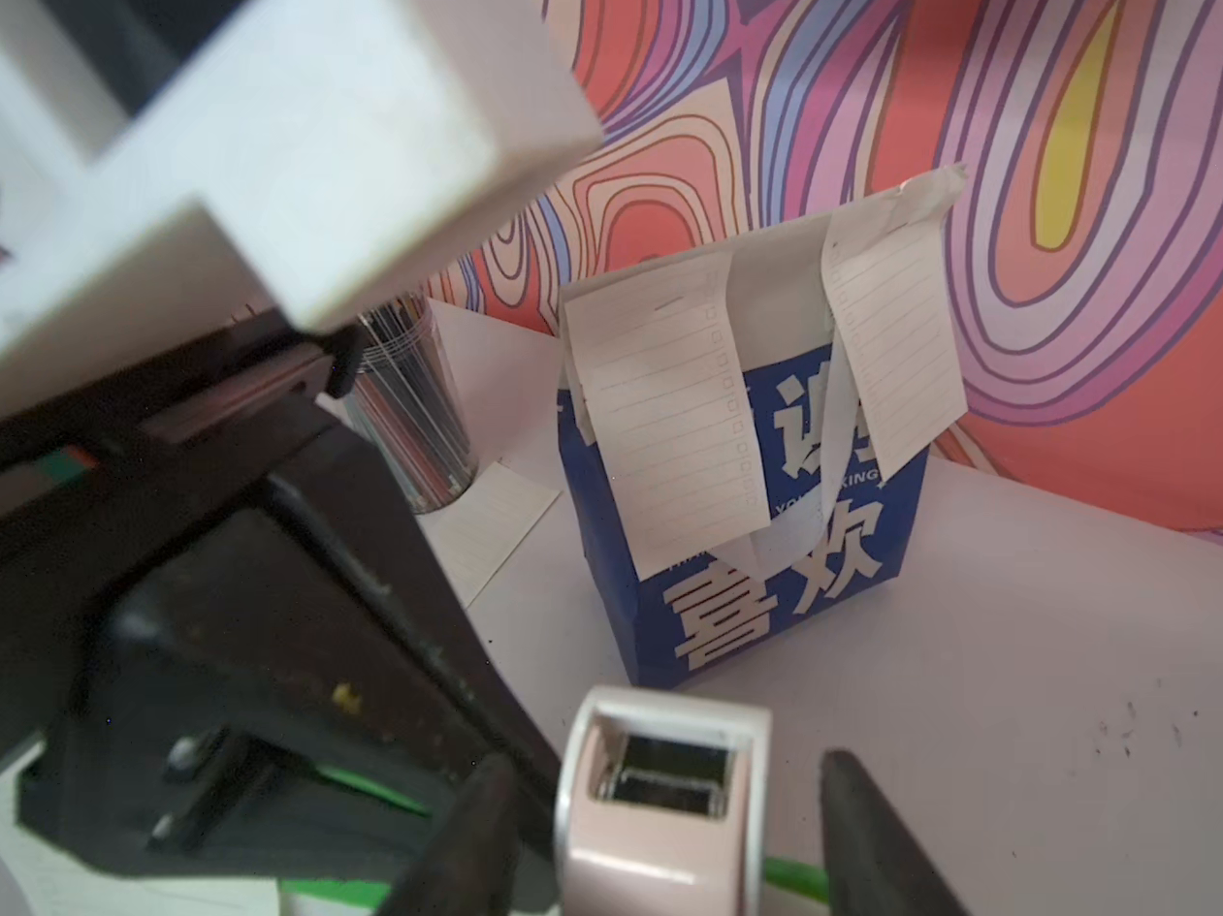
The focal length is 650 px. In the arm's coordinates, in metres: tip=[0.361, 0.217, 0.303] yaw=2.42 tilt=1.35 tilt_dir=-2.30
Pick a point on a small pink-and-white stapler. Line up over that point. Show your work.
Small pink-and-white stapler: pixel (660, 855)
Spot straight below the gripper: (677, 813)
Gap right in the image ≈ -0.002 m
Gap up in the image ≈ -0.006 m
Image right, in the arm's axes = (cos(yaw), sin(yaw)) = (cos(2.42), sin(2.42)) = (-0.751, 0.661)
Image up, in the arm's axes = (-sin(yaw), cos(yaw)) = (-0.661, -0.751)
Move = gap right * image right + gap up * image up = -0.002 * (-0.751, 0.661) + (-0.006) * (-0.661, -0.751) = (0.005, 0.003) m
New position = tip + move = (0.361, 0.217) + (0.005, 0.003) = (0.366, 0.220) m
Length of the move = sqrt(0.005^2 + 0.003^2) = 0.006 m
Already lined up (within 0.02 m)? 0.006 < 0.02, so yes
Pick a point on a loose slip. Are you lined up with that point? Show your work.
Loose slip: pixel (503, 522)
Spot straight below the gripper: (677, 813)
Gap right in the image ≈ -0.132 m
Gap up in the image ≈ 0.305 m
Image right, in the arm's axes = (cos(yaw), sin(yaw)) = (cos(2.42), sin(2.42)) = (-0.751, 0.661)
Image up, in the arm's axes = (-sin(yaw), cos(yaw)) = (-0.661, -0.751)
Move = gap right * image right + gap up * image up = -0.132 * (-0.751, 0.661) + 0.305 * (-0.661, -0.751) = (-0.102, -0.316) m
New position = tip + move = (0.361, 0.217) + (-0.102, -0.316) = (0.259, -0.099) m
Length of the move = sqrt((-0.102)^2 + (-0.316)^2) = 0.332 m
Lined up (within 0.02 m)? 0.332 >= 0.02, so no
